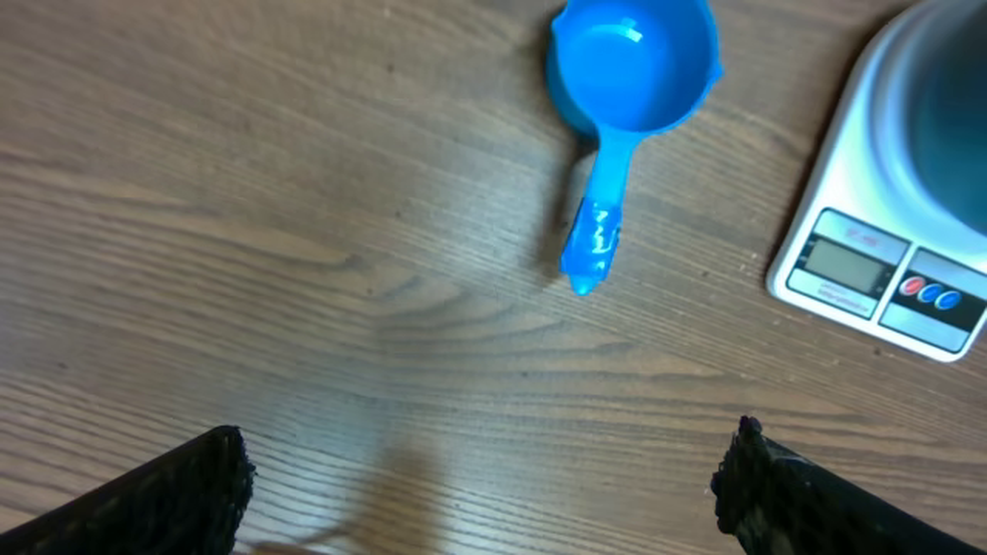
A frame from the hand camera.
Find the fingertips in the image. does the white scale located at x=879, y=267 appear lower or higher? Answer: higher
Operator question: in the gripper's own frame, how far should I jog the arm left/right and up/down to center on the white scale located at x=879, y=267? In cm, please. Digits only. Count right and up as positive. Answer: [+24.8, -6.1]
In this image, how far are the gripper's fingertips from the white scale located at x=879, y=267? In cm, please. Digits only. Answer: 33.6
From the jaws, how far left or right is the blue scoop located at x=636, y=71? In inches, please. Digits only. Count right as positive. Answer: +3.3
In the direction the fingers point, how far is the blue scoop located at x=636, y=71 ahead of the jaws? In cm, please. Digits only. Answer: 25.3
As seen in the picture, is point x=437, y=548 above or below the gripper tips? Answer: below
